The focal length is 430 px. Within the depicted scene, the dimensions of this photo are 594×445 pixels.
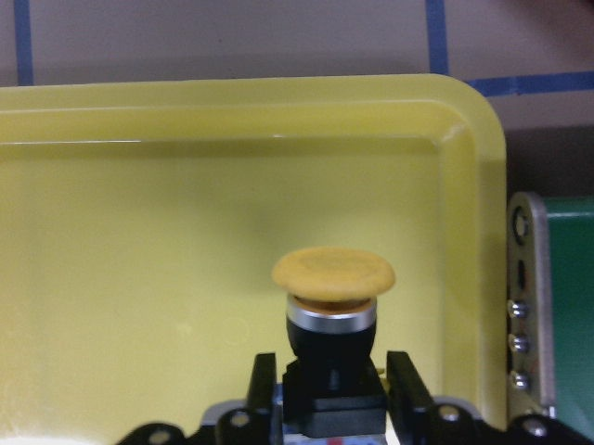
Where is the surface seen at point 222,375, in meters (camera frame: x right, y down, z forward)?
(-0.043, 0.086, 0.243)

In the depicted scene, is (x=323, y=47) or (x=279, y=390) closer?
(x=279, y=390)

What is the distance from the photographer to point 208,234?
0.24 meters

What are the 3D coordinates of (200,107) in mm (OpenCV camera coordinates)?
(-48, -57, 212)

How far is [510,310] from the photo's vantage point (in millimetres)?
175

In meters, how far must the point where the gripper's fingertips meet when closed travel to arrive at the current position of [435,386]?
0.10

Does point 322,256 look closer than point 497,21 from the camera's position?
Yes

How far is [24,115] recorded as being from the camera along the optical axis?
223 mm

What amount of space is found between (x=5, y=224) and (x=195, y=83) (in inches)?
5.74

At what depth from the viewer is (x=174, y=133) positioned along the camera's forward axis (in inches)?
9.36

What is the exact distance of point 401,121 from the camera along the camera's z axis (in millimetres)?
221

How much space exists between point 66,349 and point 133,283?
57 millimetres

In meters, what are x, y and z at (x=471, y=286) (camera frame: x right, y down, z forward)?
(0.084, 0.031, 0.210)

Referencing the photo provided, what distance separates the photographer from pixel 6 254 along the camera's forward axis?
0.25 m

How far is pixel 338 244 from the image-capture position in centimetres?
23.6

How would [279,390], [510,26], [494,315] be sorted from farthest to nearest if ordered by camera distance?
[510,26] → [494,315] → [279,390]

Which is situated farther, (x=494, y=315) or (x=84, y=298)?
(x=84, y=298)

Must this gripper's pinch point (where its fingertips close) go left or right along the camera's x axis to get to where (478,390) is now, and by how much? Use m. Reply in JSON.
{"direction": "right", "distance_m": 0.074}

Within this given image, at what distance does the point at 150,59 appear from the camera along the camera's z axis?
0.805 ft

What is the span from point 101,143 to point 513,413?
9.95 inches

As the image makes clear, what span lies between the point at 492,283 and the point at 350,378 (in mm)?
101

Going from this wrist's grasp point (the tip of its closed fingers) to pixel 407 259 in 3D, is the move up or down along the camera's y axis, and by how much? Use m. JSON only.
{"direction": "up", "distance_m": 0.039}

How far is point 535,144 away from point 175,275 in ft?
0.68

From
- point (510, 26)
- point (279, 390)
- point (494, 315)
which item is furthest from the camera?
point (510, 26)

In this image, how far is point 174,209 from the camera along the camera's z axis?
0.24 metres

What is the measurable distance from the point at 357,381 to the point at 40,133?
8.60 inches

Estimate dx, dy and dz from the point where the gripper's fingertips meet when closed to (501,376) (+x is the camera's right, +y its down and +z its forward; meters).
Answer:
(0.082, 0.013, 0.038)
